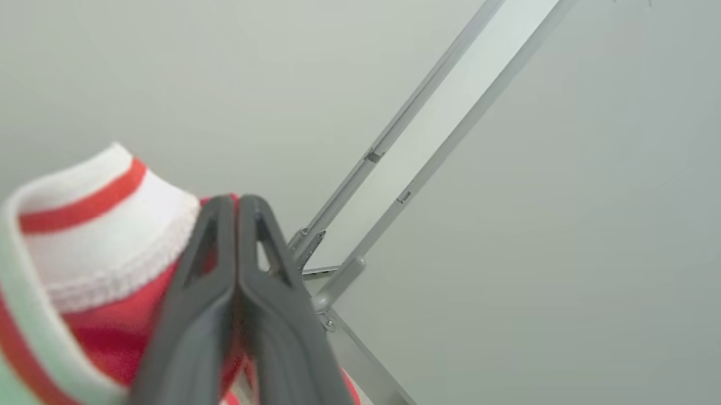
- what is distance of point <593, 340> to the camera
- Approx. 1.22 m
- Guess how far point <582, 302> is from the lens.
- Approx. 1.24 m
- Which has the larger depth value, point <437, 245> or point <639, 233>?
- Point <437, 245>
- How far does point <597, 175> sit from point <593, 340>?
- Approx. 0.36 m
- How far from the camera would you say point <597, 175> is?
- Approx. 1.25 m
